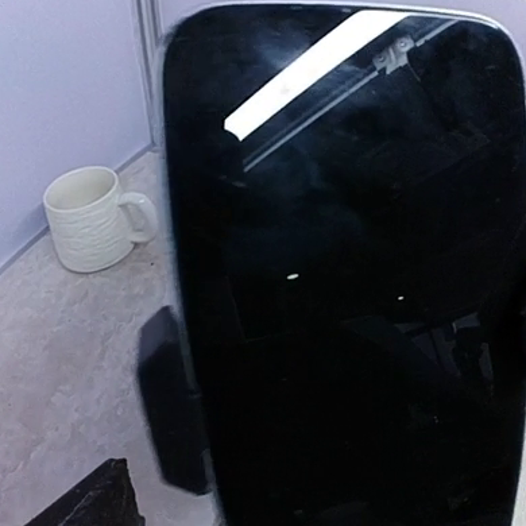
How far to the side of the end effector does the white mug lie, in meters?
Something like 0.248 metres to the left.

What's the along-axis gap between the gripper tips and the white mug, in meters?
Estimated 0.364 metres.

